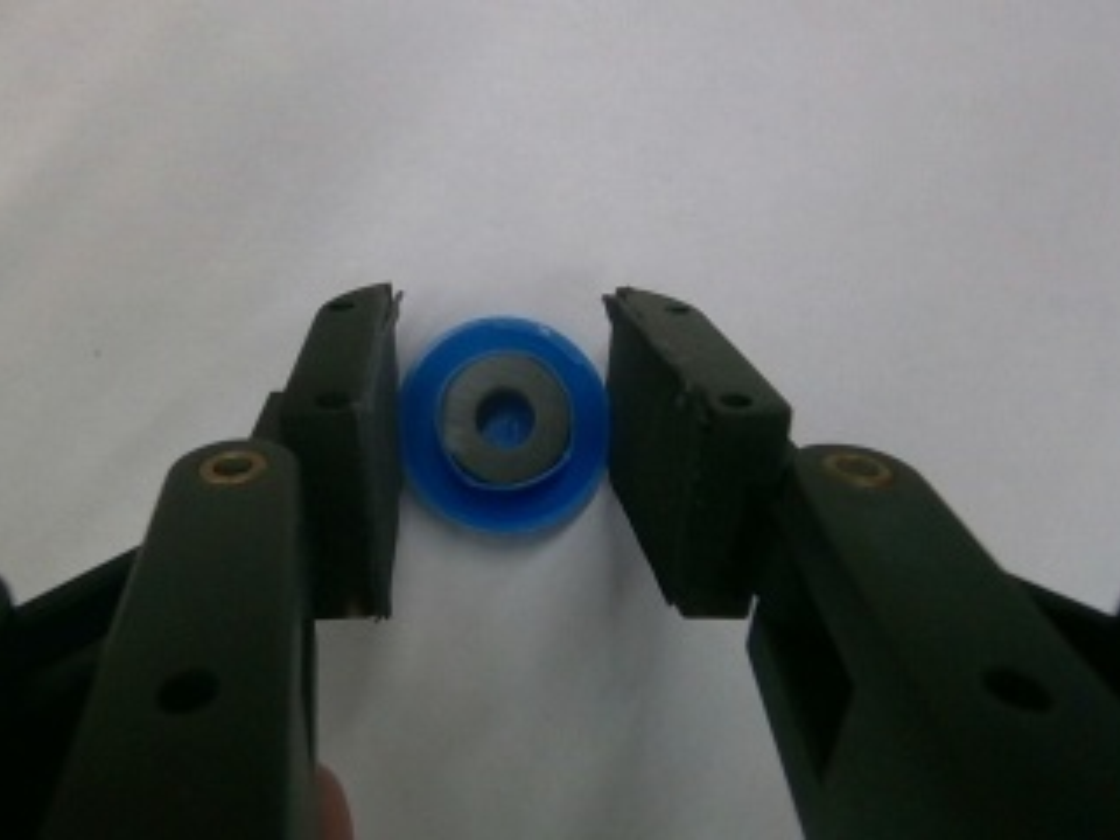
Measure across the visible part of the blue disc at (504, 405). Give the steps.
Actual size: about 2.9 cm
Edges: (504, 320), (504, 530)
Size in pixels = 530 - 320 = 210 px
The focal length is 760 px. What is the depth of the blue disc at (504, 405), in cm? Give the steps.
Distance = focal length * actual size / size in pixels = 760 * 2.9 / 210 = 10.5 cm
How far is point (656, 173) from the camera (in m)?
0.119
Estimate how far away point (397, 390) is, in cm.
9.9
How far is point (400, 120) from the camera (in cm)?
11.8
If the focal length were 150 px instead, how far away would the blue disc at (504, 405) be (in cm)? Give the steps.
Distance = focal length * actual size / size in pixels = 150 * 2.9 / 210 = 2.1 cm
